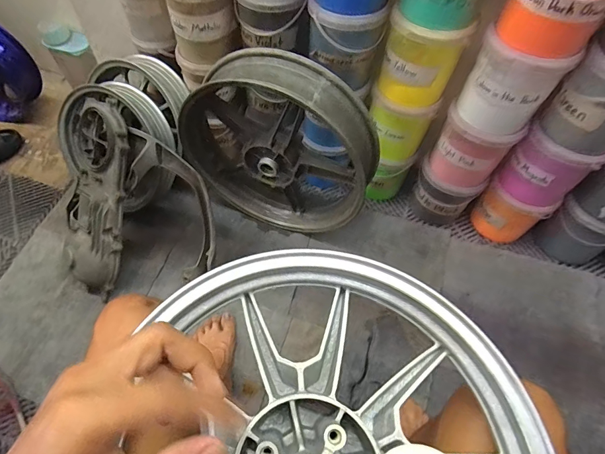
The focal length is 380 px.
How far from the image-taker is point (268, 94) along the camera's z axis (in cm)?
90.0

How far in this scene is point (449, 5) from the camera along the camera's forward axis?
2.173ft

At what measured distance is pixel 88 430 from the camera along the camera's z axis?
0.161 metres

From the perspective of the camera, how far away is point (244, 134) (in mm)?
870

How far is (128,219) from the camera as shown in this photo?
1.019 metres

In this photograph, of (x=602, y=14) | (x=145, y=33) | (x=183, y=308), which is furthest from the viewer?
(x=145, y=33)

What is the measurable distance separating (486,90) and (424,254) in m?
0.436

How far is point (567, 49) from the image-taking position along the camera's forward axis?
63.3 centimetres

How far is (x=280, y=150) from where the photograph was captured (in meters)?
0.814

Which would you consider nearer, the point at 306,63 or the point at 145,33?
the point at 306,63

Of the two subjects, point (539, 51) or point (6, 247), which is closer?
point (539, 51)

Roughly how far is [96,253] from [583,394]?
1.108 m

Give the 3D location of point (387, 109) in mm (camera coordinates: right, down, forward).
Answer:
(185, -260, 850)

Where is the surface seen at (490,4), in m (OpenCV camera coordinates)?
(0.326, -0.388, 0.686)

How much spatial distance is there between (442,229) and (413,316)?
757 millimetres

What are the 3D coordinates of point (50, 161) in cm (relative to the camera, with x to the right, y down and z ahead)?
(-81.2, -21.2, 115.1)

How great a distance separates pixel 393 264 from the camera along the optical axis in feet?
3.290

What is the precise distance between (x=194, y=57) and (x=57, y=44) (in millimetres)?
569

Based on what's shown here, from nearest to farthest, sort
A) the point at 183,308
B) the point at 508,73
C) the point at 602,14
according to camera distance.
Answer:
the point at 183,308 → the point at 602,14 → the point at 508,73

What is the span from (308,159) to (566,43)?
47.9 cm

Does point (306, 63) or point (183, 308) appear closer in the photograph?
point (183, 308)

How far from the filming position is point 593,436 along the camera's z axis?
31.92 inches

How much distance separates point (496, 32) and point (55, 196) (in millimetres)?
1156
